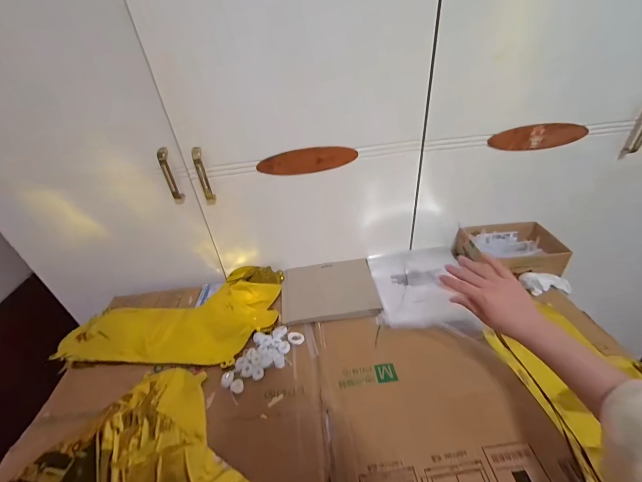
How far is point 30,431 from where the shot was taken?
484 millimetres

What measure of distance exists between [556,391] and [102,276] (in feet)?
3.144

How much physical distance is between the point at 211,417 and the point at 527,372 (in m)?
0.519

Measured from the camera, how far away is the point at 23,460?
17.54 inches

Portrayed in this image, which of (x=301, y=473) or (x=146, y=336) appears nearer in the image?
(x=301, y=473)

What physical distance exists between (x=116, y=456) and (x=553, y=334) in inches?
24.71

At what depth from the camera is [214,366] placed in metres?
0.546

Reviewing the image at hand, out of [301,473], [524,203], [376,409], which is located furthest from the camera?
[524,203]

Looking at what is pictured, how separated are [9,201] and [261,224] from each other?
0.546 metres

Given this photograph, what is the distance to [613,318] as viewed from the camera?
1156 mm

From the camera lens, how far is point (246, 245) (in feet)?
2.255

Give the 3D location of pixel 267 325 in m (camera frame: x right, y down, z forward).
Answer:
(-0.108, 0.168, 0.597)

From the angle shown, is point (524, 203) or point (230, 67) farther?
point (524, 203)

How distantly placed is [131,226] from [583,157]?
1407 mm

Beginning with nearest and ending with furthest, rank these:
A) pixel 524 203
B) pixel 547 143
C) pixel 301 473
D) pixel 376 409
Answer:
pixel 301 473 → pixel 376 409 → pixel 547 143 → pixel 524 203

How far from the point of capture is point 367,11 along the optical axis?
59.3cm

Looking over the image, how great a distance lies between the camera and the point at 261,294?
2.257 feet

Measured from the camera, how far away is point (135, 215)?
0.722 metres

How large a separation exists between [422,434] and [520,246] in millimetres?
503

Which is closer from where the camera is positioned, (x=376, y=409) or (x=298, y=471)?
(x=298, y=471)

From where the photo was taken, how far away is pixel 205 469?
414mm

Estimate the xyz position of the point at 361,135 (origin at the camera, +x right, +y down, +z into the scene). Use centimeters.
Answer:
(9.1, -23.8, 67.6)

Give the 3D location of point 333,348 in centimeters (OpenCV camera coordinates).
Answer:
(2.2, 20.0, 55.9)
